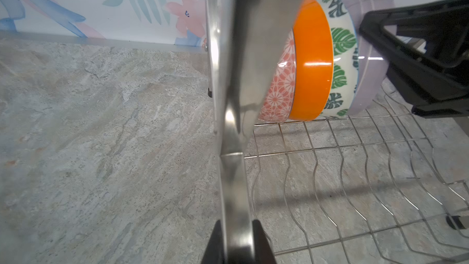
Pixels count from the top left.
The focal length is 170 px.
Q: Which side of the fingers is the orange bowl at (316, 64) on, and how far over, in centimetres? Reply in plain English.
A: The horizontal offset in the image from the tool tip to the orange bowl at (316, 64) is 5.9 cm right.
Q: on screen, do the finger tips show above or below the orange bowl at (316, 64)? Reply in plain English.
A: The finger tips appear below the orange bowl at (316, 64) in the 2D image.
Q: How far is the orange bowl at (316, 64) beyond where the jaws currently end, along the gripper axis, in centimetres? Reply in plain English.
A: Depth-wise, along the approach, the orange bowl at (316, 64) lies in front of the fingers by 8.0 cm.
